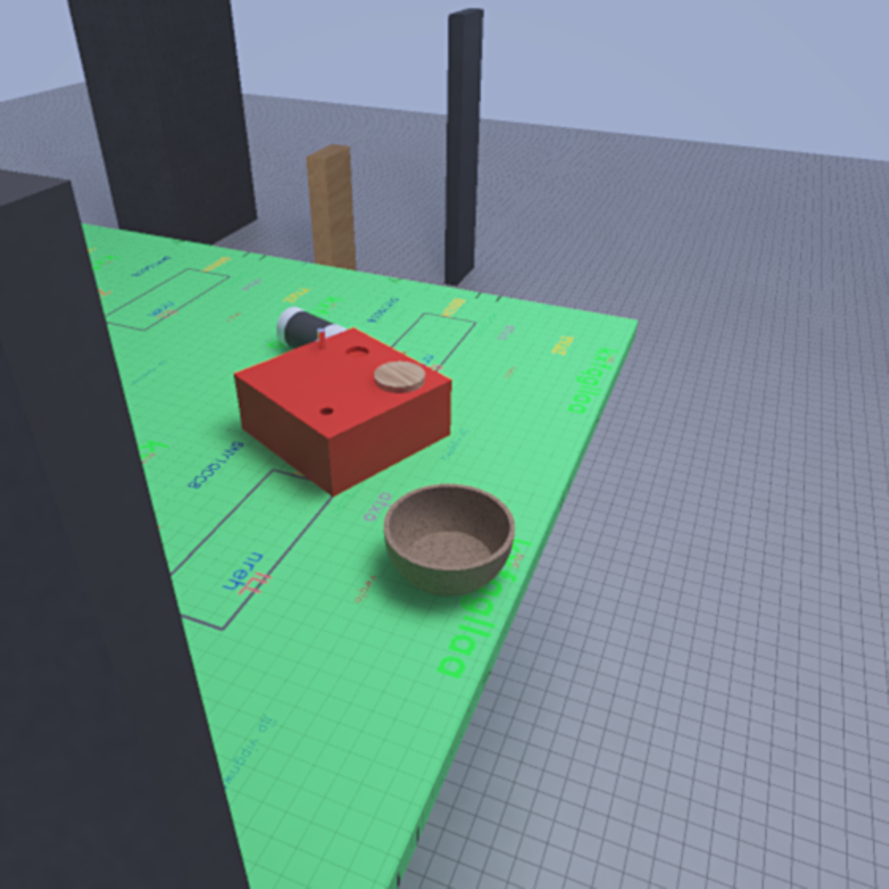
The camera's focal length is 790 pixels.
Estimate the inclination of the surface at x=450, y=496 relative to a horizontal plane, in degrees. approx. 84 degrees
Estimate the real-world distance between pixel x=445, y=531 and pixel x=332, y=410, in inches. approx. 6.2in
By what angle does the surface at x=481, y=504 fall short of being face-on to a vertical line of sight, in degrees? approx. 83 degrees
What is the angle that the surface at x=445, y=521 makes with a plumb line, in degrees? approx. 30 degrees
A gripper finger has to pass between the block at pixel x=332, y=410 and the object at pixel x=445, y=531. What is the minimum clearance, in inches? approx. 3.2in
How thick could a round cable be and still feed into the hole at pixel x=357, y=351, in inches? approx. 1.0in
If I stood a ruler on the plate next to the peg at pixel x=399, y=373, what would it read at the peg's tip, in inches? approx. 0.3in
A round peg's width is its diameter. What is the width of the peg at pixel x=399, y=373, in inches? approx. 2.0in
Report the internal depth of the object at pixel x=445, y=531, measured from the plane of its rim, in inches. approx. 1.6in
